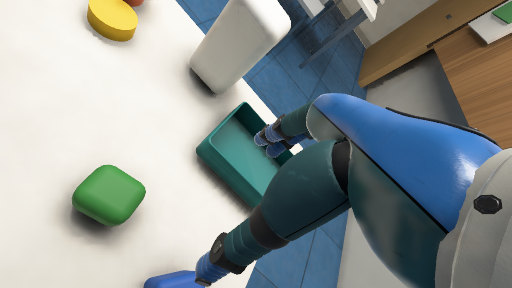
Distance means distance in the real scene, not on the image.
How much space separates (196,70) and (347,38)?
4.064m

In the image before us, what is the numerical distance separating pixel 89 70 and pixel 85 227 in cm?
20.8

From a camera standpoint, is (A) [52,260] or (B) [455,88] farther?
(B) [455,88]

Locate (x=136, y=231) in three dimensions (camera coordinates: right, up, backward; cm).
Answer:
(-14.7, -10.8, -27.5)

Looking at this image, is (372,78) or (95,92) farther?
(372,78)

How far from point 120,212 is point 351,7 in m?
5.065

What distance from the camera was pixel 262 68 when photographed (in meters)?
1.785

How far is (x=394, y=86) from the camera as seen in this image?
2.882m

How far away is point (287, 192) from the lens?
0.291 ft

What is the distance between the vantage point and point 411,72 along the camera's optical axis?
2848 mm

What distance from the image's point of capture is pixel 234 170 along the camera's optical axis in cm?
34.7

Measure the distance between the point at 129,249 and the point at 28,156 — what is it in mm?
148

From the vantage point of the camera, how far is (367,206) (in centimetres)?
6.6

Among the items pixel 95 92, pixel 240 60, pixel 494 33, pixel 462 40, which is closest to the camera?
pixel 95 92

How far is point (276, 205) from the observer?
93mm

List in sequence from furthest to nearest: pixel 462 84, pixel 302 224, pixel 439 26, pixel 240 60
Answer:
pixel 439 26, pixel 462 84, pixel 240 60, pixel 302 224

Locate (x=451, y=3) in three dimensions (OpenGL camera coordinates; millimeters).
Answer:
(2623, 1885, -2993)

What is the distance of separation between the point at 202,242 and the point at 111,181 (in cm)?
15.3

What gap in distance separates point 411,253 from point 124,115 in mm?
352

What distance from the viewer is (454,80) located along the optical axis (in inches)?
68.79

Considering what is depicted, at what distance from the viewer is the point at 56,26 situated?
30.3 cm

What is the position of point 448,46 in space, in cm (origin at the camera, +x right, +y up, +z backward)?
(190.0, 96.2, -220.2)

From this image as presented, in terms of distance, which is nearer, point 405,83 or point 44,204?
point 44,204
